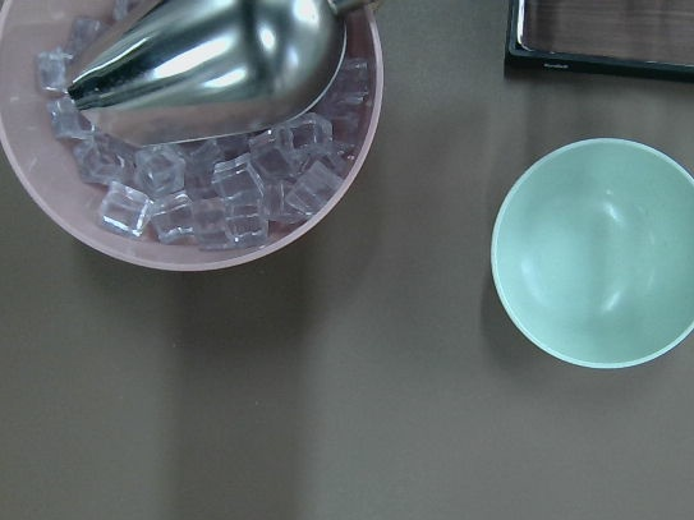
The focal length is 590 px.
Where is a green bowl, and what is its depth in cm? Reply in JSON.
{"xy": [606, 249], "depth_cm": 39.5}
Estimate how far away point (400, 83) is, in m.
0.401
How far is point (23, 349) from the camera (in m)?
0.392
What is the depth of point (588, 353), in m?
0.362
